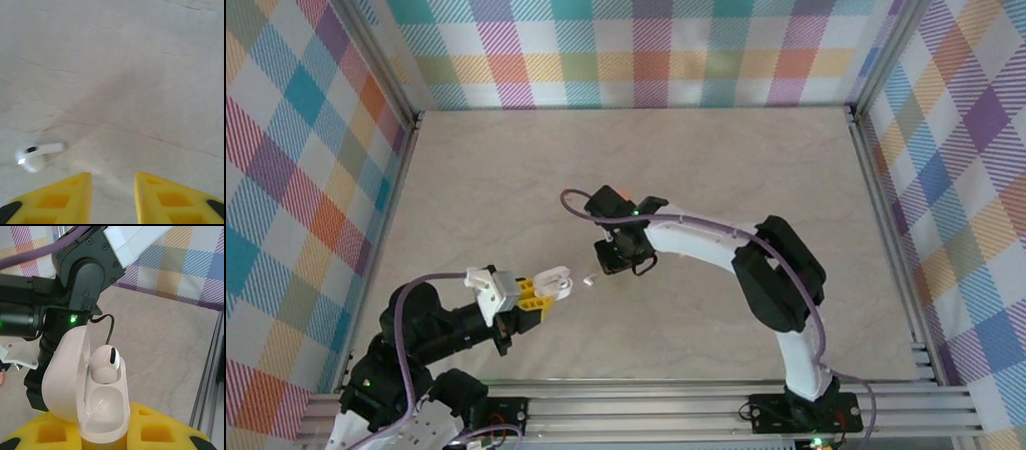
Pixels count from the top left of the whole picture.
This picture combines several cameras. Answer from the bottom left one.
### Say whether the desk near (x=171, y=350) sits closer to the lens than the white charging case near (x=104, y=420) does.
Nope

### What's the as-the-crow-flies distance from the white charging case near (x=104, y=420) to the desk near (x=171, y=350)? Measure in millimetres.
Roughly 483 mm

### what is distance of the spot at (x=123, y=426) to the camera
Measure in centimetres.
Roughly 6.9 cm

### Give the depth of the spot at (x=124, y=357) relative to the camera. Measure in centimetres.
Roughly 50.2 cm

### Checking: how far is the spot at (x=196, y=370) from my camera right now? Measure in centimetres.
Roughly 47.4 cm

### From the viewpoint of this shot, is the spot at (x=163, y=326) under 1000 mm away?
Yep

